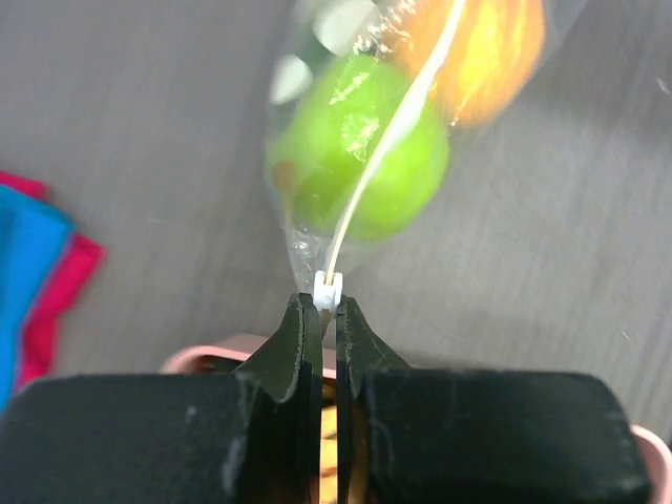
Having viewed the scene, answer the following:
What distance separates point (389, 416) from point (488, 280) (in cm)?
30.5

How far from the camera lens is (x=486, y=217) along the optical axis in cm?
31.8

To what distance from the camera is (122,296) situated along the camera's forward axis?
32.8cm

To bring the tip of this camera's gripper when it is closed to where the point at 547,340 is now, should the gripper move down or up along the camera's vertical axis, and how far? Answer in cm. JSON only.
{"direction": "down", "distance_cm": 4.9}

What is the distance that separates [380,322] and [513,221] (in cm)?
13.0

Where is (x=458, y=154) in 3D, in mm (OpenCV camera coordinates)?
(93, -76, 316)

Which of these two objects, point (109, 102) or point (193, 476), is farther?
point (109, 102)

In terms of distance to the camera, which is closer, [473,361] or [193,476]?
[193,476]

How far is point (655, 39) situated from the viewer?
0.310m

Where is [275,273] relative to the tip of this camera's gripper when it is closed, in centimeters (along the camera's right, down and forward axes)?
(-4.5, -0.3, 17.5)

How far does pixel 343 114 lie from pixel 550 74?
0.785 feet

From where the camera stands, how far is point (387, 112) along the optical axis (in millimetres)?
157

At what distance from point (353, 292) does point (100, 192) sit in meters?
0.217

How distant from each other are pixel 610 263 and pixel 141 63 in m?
0.399

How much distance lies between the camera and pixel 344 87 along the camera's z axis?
0.157m

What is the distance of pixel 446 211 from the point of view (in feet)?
1.045

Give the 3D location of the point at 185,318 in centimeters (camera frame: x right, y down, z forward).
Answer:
(-12.1, 5.1, 32.7)

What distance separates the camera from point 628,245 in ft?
1.031

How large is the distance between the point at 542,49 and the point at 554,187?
0.106 metres

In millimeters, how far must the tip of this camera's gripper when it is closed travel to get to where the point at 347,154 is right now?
58

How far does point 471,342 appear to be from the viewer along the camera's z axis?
320mm

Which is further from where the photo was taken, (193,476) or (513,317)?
(513,317)

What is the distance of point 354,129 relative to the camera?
6.25 inches

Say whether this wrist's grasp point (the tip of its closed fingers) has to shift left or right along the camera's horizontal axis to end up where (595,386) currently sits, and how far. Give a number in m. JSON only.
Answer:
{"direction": "right", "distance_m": 0.025}

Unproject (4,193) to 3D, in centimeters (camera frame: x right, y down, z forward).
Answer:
(-24.1, -4.4, 29.6)
